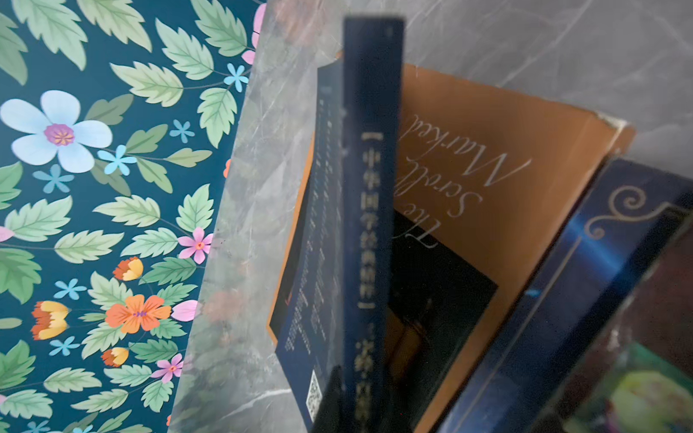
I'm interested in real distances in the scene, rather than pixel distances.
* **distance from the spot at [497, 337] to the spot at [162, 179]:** 43.6 centimetres.
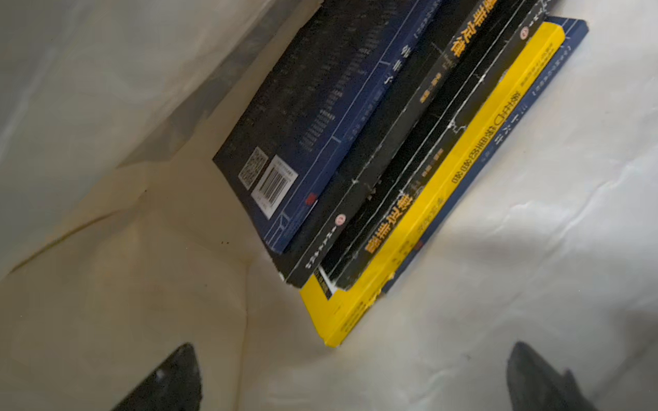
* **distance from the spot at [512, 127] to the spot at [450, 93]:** 3.7 centimetres.
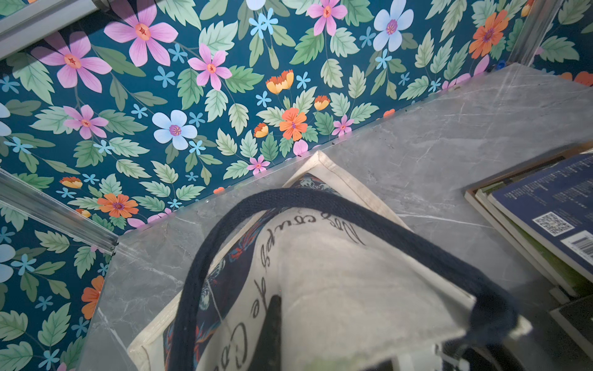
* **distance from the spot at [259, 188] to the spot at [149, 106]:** 28.3 centimetres.
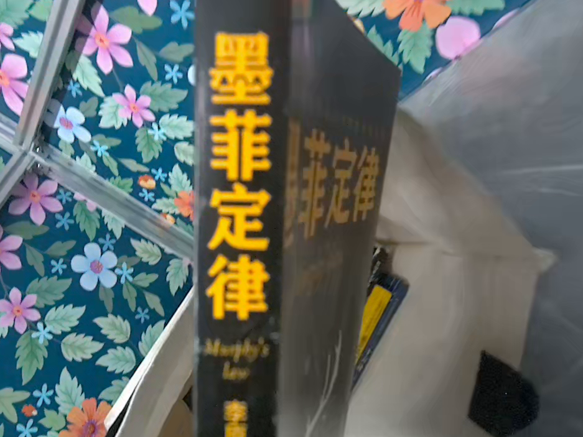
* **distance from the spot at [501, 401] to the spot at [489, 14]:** 38.6 centimetres.
